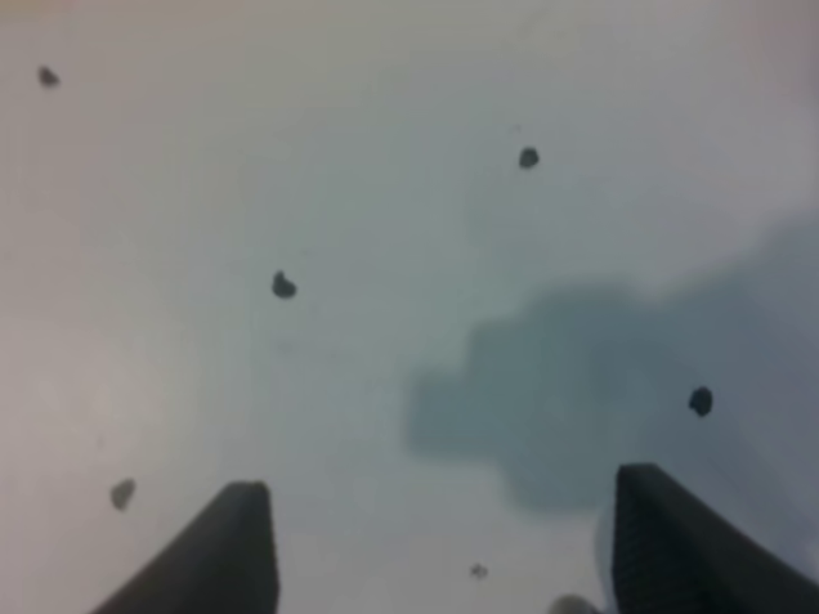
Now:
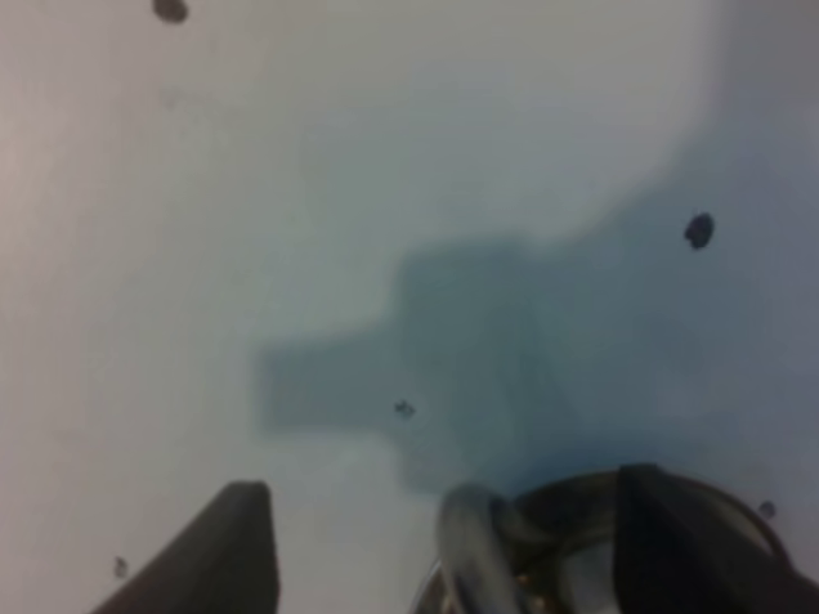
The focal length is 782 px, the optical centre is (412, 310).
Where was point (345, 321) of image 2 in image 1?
[415, 497]
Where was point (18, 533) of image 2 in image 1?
out of view
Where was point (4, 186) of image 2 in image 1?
[163, 420]
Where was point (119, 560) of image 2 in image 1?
out of view
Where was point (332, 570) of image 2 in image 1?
out of view
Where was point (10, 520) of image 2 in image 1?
out of view
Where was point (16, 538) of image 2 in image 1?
out of view
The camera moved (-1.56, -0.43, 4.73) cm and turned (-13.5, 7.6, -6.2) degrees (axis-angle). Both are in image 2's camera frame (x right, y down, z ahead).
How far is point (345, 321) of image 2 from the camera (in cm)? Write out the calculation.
Match in image 1: (415, 497)
Lens distortion: small
Corrected for the turn = (415, 497) rotated by (13.5, -7.6, 6.2) degrees = (302, 304)
Shift in x = 302 - 345 = -43 px
Pixels from centre = 302 - 412 = -110 px
Depth = (focal length * move right - pixels from centre * move ahead) / shift = (782 * (-1.56) - (-110) * 4.73) / (-43) = (-1219.92 - (-520.3)) / (-43) = -699.62 / (-43) = 16.3 cm
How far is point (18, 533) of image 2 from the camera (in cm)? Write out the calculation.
Match in image 1: out of view, so can't triangulate
Depth by eye ~ 16.9 cm
